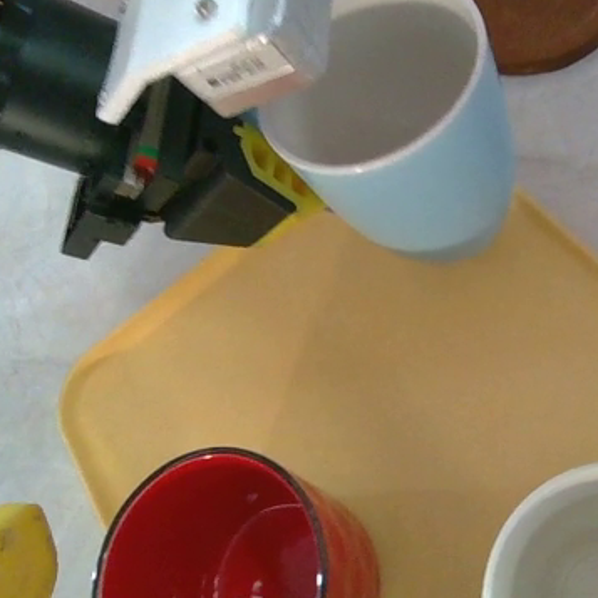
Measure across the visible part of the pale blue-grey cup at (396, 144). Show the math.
Physical span: about 8.3 cm
Endpoints: (347, 220), (480, 15)
Span in pixels = sqrt((480 - 347)^2 + (220 - 15)^2) = 244 px
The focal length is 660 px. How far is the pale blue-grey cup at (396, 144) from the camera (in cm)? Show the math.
Distance = focal length * physical span / span in pixels = 660 * 8.3 / 244 = 22.5 cm
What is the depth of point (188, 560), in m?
0.279
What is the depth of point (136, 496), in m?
0.242
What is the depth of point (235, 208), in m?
0.251
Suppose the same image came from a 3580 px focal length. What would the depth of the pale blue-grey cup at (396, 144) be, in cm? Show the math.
Distance = focal length * physical span / span in pixels = 3580 * 8.3 / 244 = 121.8 cm
